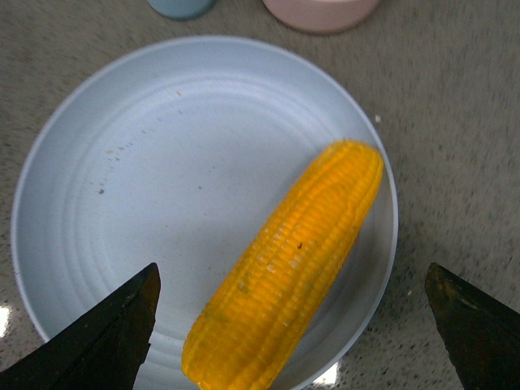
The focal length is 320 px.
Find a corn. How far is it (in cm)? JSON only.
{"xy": [244, 336], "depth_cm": 15.0}
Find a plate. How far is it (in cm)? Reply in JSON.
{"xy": [163, 164], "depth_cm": 22.0}
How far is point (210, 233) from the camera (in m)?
0.208
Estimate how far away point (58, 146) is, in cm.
20.2
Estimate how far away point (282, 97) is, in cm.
22.3
